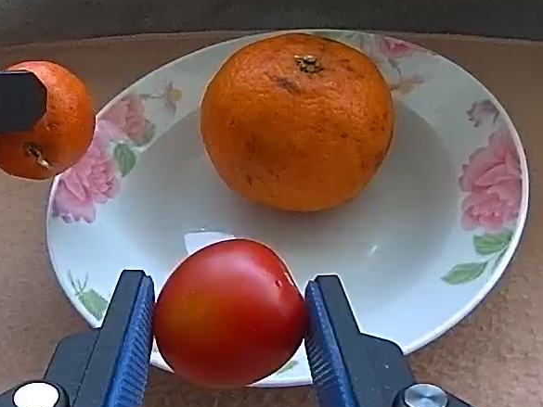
Any idea how wide the red tomato located at x=231, y=311 is? Report lengths in metres. Just the number.
Answer: 0.030
Measure the floral white plate located at x=428, y=239 to the red tomato located at x=231, y=311, straight line. Report lengths in metres. Just the number.
Answer: 0.108
